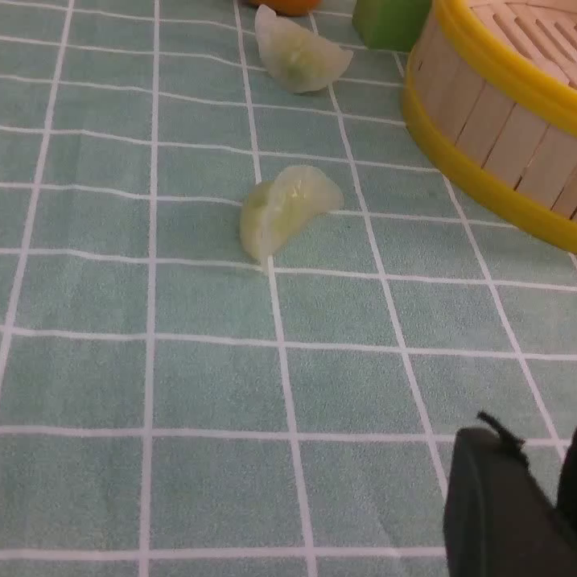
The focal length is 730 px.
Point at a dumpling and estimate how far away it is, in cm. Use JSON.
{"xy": [303, 59], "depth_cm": 39.4}
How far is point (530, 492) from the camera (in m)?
0.095
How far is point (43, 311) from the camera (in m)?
0.259
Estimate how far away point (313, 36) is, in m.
0.410
